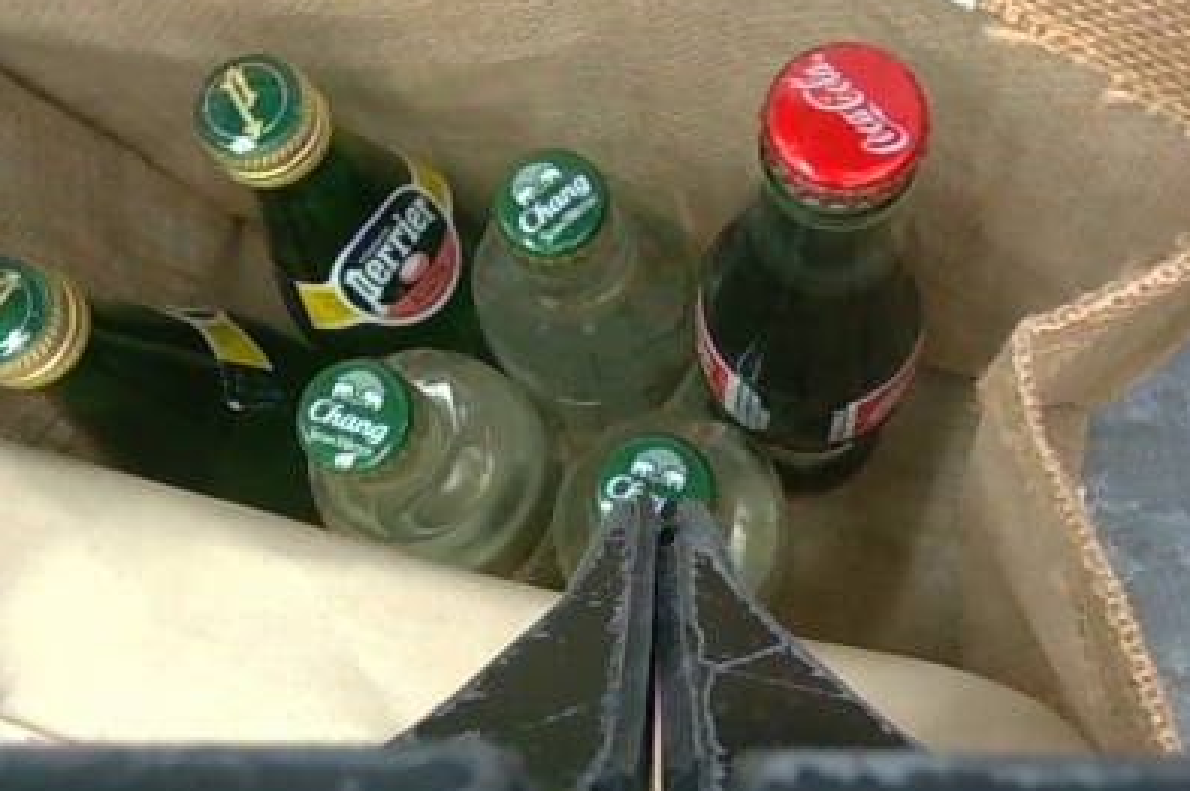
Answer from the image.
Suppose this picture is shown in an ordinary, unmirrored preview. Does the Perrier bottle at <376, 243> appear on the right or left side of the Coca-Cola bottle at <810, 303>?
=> Left.
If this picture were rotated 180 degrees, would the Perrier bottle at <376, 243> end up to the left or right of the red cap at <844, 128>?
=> Right.
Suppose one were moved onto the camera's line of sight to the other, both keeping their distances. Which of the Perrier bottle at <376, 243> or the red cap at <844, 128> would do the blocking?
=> The red cap.
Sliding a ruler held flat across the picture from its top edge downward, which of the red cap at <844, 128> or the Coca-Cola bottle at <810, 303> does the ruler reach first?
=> The red cap.
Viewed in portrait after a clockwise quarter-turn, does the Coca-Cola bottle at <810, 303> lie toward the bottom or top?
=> Bottom.
